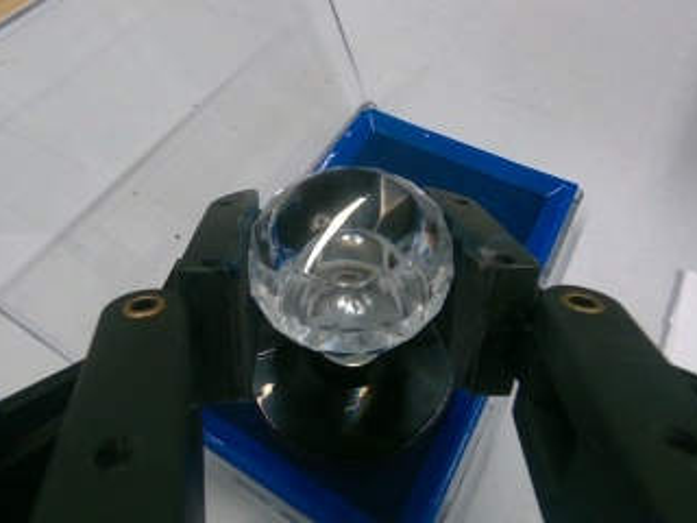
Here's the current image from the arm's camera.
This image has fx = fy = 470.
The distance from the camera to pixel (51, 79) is 0.222 m.
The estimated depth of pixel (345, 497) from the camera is 0.115 m.
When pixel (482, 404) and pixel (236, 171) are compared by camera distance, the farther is pixel (236, 171).
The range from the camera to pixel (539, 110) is 0.211 m.
